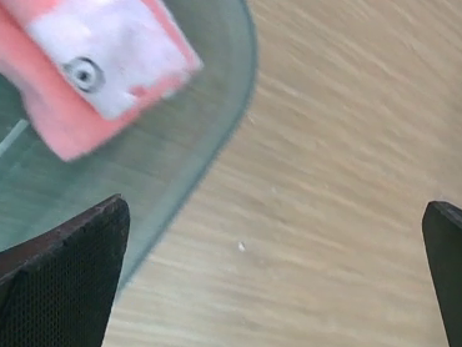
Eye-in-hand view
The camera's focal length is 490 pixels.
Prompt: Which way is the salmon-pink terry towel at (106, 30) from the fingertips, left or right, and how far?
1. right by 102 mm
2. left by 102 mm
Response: 2

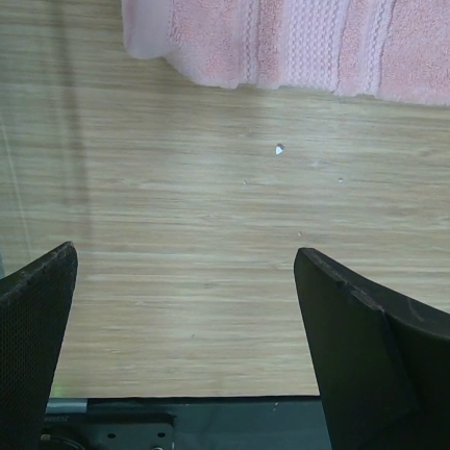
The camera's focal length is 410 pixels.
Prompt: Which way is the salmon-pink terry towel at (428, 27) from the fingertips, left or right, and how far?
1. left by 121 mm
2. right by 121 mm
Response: 2

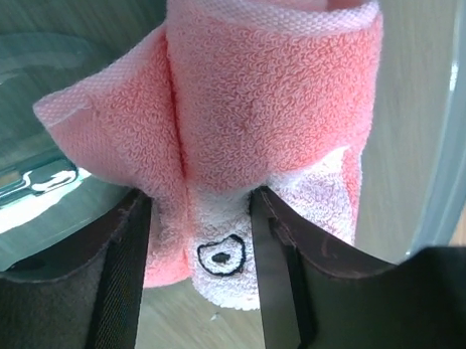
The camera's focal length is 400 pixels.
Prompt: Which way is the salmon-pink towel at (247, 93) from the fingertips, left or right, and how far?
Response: Right by 13 mm.

